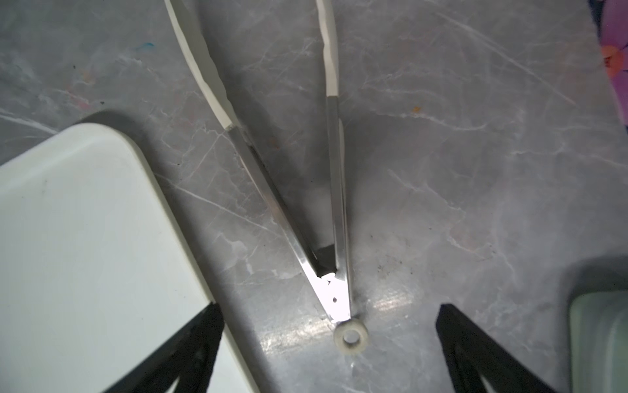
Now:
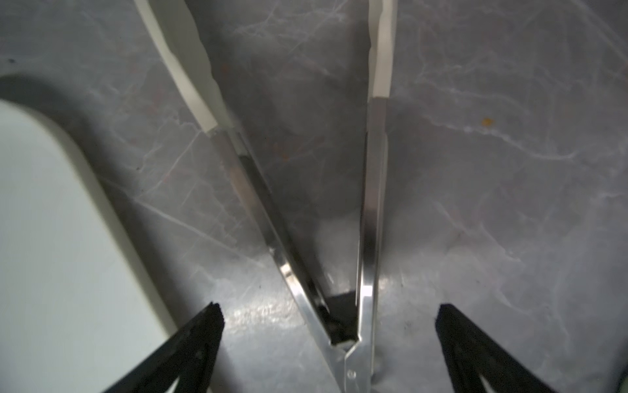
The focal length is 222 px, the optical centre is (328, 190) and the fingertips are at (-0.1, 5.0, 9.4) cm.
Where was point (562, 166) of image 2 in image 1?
[477, 134]
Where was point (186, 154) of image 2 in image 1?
[211, 151]
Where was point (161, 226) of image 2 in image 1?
[193, 204]
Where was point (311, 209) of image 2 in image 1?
[298, 182]
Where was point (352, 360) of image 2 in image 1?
[334, 288]
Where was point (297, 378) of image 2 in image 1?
[297, 320]
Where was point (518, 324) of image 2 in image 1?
[469, 262]
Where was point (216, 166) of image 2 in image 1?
[230, 157]
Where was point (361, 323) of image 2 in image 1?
[338, 258]
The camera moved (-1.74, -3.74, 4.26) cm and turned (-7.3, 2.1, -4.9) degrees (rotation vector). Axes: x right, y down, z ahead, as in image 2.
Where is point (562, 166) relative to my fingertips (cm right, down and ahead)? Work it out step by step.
In image 1: (477, 134)
Lens distortion: small
Corrected for the turn = (477, 134) rotated by (7.3, -2.1, 4.9) degrees = (476, 118)
Parallax in x = 476 - 562 = -86 px
Pixels from centre = 476 - 328 = 148 px
Depth = (focal length · move right - pixels from centre · move ahead) / parallax = (222 · (-1.74) - 148 · 4.26) / (-86) = (-386.28 - 630.48) / (-86) = -1016.76 / (-86) = 11.8 cm
Right of the camera = (x - centre x) · depth / focal length = (562 - 328) · 11.8 / 222 = 12.4 cm
Down from the camera = (y - centre y) · depth / focal length = (166 - 190) · 11.8 / 222 = -1.3 cm
From the fingertips = (right, down, depth) - fingertips = (12.4, -1.3, 11.8) - (-0.1, 5.0, 9.4) = (12.5, -6.3, 2.4) cm
Between the fingers? no
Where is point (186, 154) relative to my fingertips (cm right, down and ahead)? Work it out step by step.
In image 1: (211, 151)
Lens distortion: small
Corrected for the turn = (211, 151) rotated by (7.3, -2.1, 4.9) degrees = (201, 109)
Parallax in y = 109 - 154 = -45 px
Pixels from centre = 109 - 190 = -81 px
Depth = (focal length · move down - pixels from centre · move ahead) / parallax = (222 · (-3.74) - (-81) · 4.26) / (-45) = (-830.28 - (-345.06)) / (-45) = -485.22 / (-45) = 10.8 cm
Right of the camera = (x - centre x) · depth / focal length = (186 - 328) · 10.8 / 222 = -6.9 cm
Down from the camera = (y - centre y) · depth / focal length = (154 - 190) · 10.8 / 222 = -1.8 cm
From the fingertips = (right, down, depth) - fingertips = (-6.9, -1.8, 10.8) - (-0.1, 5.0, 9.4) = (-6.8, -6.8, 1.4) cm
Between the fingers? no
